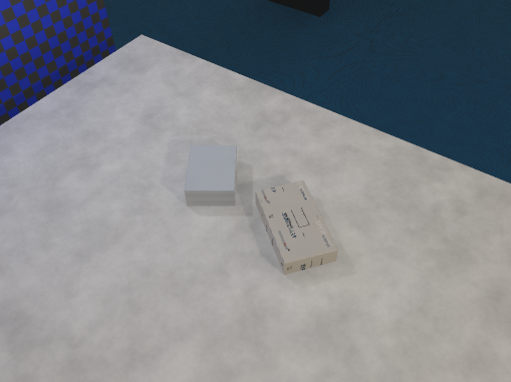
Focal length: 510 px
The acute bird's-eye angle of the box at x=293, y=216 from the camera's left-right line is 73°.
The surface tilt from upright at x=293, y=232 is 90°.
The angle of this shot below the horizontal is 48°.
